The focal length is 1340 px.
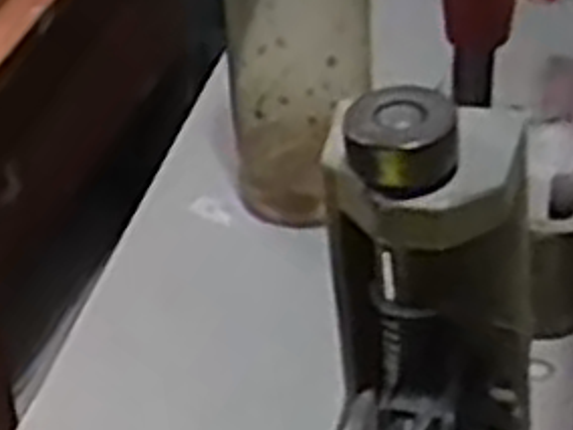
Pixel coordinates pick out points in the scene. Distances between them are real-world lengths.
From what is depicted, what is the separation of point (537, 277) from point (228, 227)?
41.5cm

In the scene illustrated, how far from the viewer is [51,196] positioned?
1.432 meters

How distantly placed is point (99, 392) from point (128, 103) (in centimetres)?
78.6

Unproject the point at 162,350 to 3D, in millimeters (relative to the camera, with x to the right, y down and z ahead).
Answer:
(-59, 64, 634)

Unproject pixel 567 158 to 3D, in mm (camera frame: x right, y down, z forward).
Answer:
(141, -29, 686)

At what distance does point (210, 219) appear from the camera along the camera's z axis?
0.734 meters

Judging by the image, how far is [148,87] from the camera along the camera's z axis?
4.396 ft

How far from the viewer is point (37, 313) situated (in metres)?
1.453

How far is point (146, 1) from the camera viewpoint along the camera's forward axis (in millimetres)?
1282

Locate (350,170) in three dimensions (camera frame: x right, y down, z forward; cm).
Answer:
(1.3, -0.9, 27.9)

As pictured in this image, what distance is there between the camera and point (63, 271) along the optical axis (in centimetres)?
148.5

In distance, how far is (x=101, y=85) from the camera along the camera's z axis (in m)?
1.346

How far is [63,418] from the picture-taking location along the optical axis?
1.914 ft

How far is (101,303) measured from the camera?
25.37 inches

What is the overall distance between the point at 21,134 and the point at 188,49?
223mm

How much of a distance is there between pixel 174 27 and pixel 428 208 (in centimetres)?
103.8

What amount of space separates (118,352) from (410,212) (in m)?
0.366
